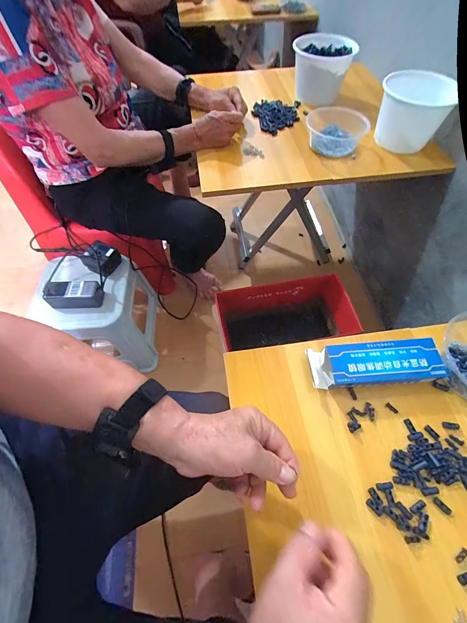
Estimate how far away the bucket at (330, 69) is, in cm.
80.4
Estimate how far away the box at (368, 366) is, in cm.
40.4
